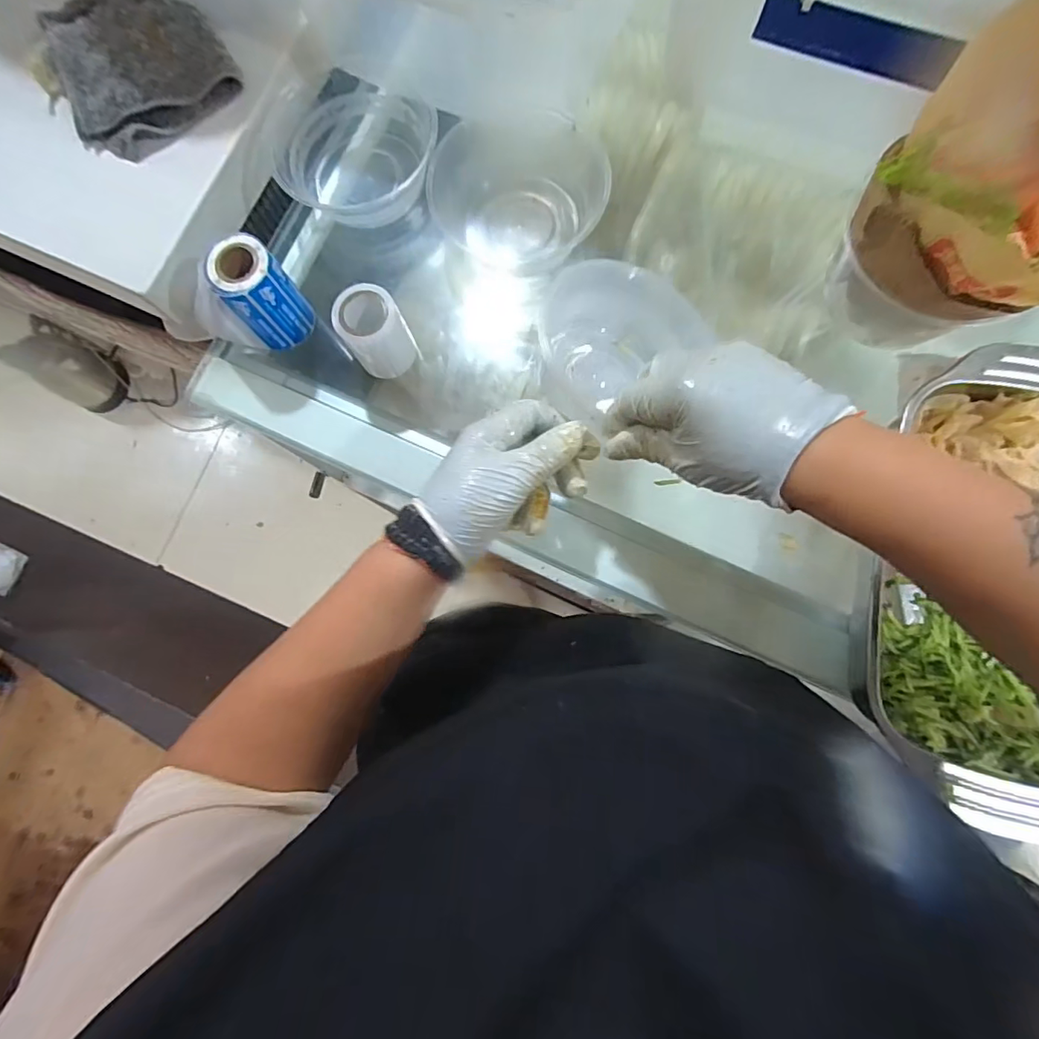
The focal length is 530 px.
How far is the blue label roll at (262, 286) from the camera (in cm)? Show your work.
Opposite edges: (251, 235), (251, 347)
Actual size ~ 8.7 cm
Size in pixels = 347 - 235 = 112 px
Depth = focal length * actual size / size in pixels = 530 * 8.7 / 112 = 41.2 cm
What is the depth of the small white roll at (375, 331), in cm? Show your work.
Opposite edges: (346, 288), (401, 377)
Actual size ~ 8.1 cm
Size in pixels = sqrt((401 - 346)**2 + (377 - 288)**2) = 105 px
Depth = focal length * actual size / size in pixels = 530 * 8.1 / 105 = 40.9 cm
